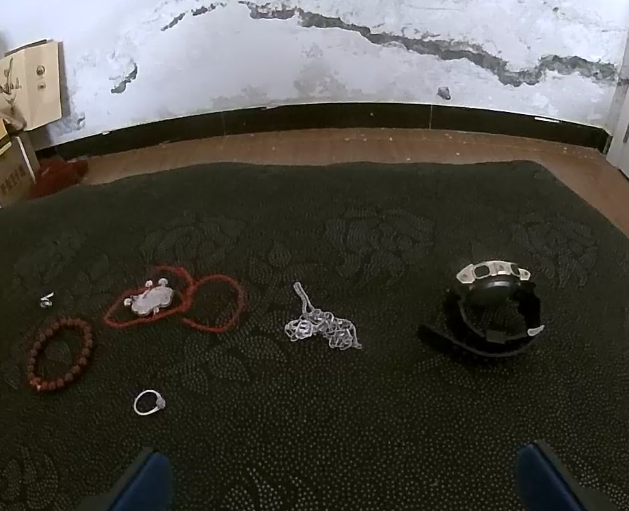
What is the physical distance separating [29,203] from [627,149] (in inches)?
73.75

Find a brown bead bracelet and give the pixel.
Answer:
(60,354)

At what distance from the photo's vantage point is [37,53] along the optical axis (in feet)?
3.94

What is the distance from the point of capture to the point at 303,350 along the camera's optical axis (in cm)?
26.5

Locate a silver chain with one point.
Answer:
(323, 326)

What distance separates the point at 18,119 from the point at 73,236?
134.9cm

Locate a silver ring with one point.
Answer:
(150, 402)

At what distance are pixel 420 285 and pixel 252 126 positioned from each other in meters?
1.41

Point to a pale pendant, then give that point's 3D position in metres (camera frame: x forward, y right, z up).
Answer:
[151,300], at (0.296, -0.122, -0.030)

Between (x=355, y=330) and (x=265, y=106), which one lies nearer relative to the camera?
(x=355, y=330)

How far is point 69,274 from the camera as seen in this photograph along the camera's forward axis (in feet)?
1.13

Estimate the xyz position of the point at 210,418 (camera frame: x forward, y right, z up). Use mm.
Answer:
(231, -63, -94)

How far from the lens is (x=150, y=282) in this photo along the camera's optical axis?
314 mm

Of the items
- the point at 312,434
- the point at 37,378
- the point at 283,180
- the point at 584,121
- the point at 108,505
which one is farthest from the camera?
the point at 584,121

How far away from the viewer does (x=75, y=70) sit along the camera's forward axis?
53.75 inches

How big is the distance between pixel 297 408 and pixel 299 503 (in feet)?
0.19

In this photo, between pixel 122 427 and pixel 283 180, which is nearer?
pixel 122 427

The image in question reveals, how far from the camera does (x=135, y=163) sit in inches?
59.26

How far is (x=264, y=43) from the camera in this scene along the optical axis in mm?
1375

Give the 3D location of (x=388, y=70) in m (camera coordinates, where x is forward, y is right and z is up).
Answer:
(1.436, 0.256, 0.693)

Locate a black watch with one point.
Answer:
(494, 309)

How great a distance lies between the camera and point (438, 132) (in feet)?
5.10

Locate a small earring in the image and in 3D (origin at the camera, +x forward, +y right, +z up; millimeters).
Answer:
[46, 298], at (322, -241, -27)
